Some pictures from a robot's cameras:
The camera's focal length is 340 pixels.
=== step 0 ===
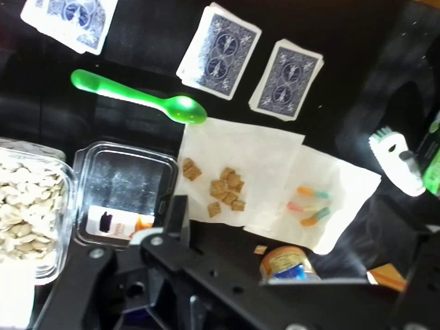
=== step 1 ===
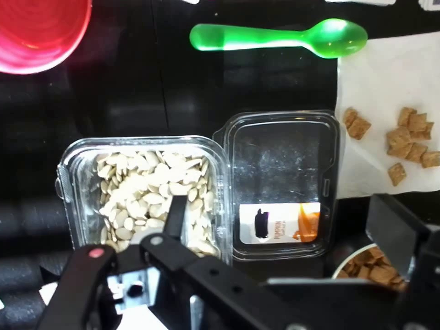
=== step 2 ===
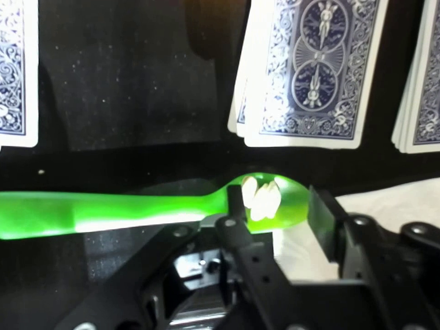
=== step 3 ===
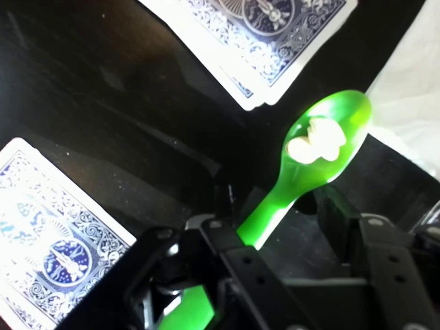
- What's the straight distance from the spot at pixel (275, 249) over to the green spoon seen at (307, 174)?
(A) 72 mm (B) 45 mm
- B
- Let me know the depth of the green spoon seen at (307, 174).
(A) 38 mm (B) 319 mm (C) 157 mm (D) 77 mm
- C
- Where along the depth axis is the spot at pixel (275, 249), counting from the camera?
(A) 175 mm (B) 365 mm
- A
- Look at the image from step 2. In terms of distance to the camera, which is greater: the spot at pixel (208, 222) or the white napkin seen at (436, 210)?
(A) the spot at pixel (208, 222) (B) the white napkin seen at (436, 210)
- B
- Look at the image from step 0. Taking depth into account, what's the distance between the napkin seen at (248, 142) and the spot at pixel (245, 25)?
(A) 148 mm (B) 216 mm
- A
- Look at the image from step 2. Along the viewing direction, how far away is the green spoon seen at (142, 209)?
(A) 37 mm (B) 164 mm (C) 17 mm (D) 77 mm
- B
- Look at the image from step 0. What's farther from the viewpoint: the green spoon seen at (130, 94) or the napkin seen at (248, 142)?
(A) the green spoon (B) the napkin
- B
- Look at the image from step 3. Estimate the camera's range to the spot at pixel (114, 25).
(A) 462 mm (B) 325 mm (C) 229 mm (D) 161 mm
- D
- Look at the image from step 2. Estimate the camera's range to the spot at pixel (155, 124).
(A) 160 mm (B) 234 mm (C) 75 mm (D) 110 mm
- A
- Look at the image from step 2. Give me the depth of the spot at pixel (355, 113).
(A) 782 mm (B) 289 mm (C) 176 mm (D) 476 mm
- C
